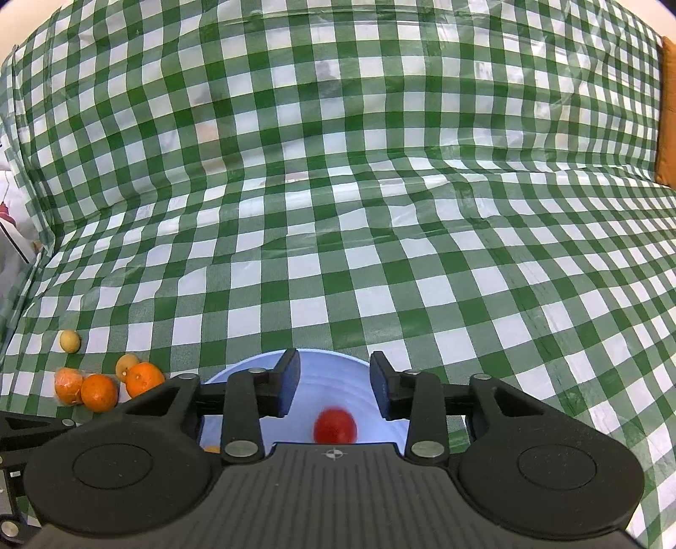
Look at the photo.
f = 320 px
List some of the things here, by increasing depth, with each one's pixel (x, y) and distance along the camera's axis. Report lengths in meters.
red ball: [333, 425], 0.193 m
orange fruit: [99, 392], 0.212 m
orange fruit: [141, 377], 0.226 m
blue plate: [328, 379], 0.232 m
small yellow fruit: [127, 361], 0.243 m
small yellow fruit: [69, 341], 0.253 m

